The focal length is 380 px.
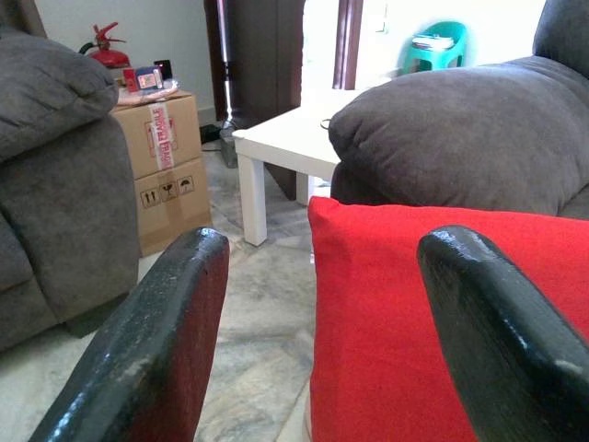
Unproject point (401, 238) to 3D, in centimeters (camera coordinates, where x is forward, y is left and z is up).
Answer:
(27.4, -7.7, -1.3)

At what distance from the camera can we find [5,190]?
22.43 inches

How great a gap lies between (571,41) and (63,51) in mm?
897

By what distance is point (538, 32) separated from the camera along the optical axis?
746mm

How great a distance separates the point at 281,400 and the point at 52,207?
21.03 inches

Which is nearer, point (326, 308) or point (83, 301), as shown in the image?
point (326, 308)

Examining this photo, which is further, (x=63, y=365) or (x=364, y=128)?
(x=63, y=365)

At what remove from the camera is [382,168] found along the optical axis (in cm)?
40.6

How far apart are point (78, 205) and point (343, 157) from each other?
0.493 m

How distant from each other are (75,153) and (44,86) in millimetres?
116

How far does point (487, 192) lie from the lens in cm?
36.1

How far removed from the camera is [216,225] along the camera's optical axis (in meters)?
1.142

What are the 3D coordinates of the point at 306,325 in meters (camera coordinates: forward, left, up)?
(0.840, -0.019, -0.235)

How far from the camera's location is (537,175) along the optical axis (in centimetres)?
40.0

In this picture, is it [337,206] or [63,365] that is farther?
[63,365]

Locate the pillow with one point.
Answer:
[414, 305]

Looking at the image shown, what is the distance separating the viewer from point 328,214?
317 mm

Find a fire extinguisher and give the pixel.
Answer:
(106,55)

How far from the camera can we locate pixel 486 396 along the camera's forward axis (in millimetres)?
70
